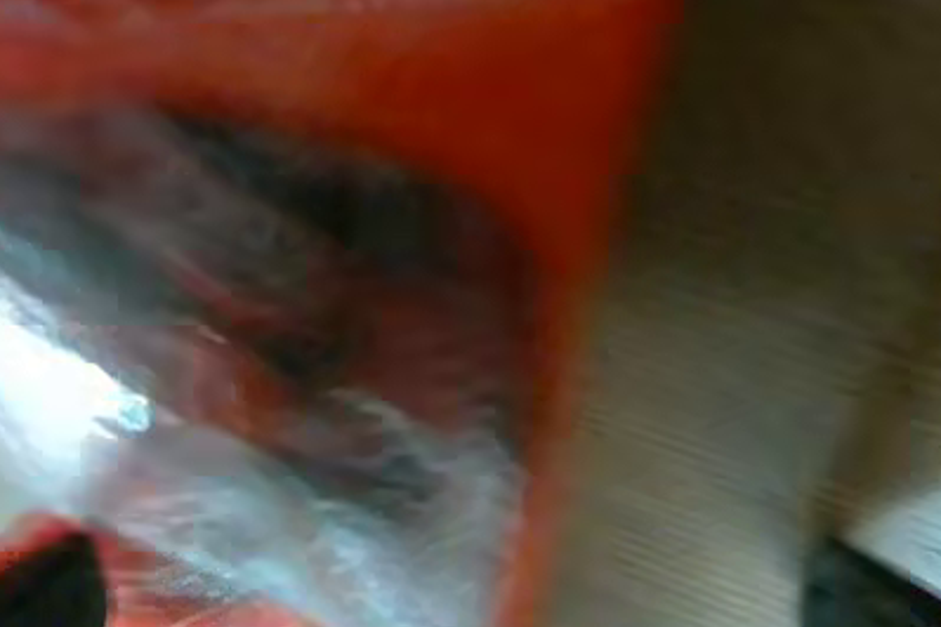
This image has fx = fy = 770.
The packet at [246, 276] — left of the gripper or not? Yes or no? yes
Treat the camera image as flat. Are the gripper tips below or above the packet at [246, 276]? below
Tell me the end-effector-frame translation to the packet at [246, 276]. left 30 millimeters / up 26 millimeters / forward 33 millimeters
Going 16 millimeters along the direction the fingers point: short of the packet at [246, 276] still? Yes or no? yes
